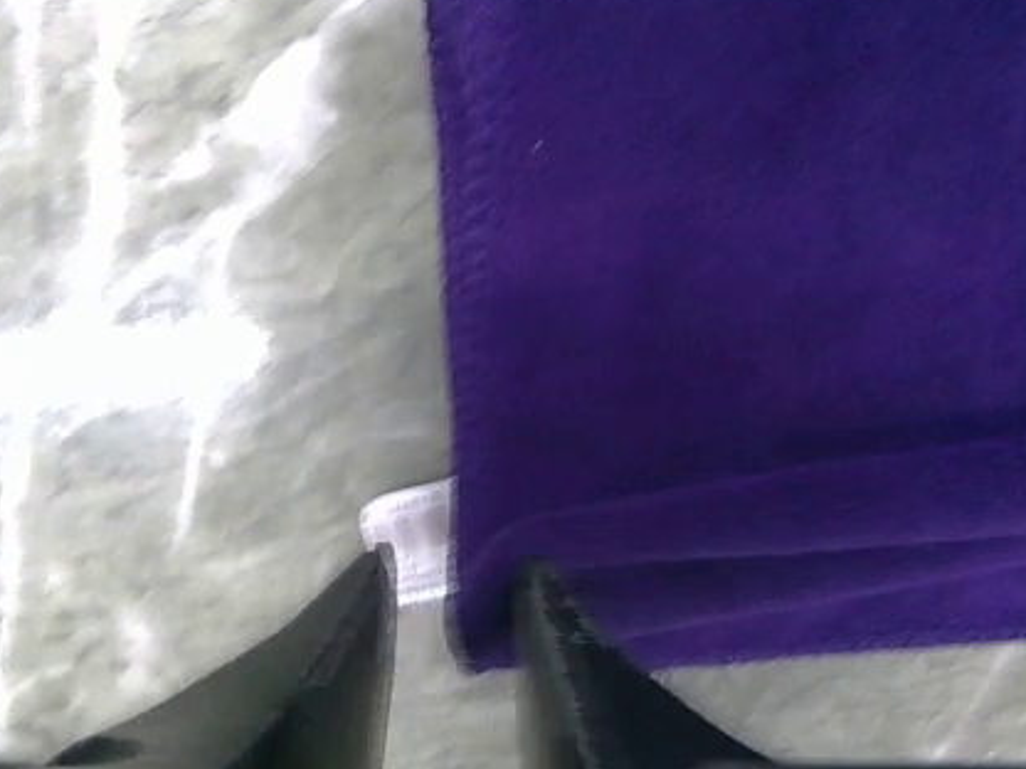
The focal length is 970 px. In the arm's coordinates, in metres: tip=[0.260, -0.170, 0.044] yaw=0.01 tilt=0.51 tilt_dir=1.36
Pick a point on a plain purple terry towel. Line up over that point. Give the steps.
Plain purple terry towel: pixel (866, 178)
Spot straight below the gripper: (440, 495)
Error right in the picture: about 0.069 m
Error up in the picture: about 0.057 m
Picture right, in the arm's axes = (cos(yaw), sin(yaw)) = (cos(0.01), sin(0.01)) = (1.000, 0.010)
Picture up, in the arm's axes = (-sin(yaw), cos(yaw)) = (-0.010, 1.000)
Move = error right * picture right + error up * picture up = 0.069 * (1.000, 0.010) + 0.057 * (-0.010, 1.000) = (0.068, 0.058) m
Target = tip + move = (0.260, -0.170) + (0.068, 0.058) = (0.328, -0.112) m
Length of the move = sqrt(0.068^2 + 0.058^2) = 0.089 m
Lined up before moving (within 0.02 m)? 0.089 >= 0.02, so no
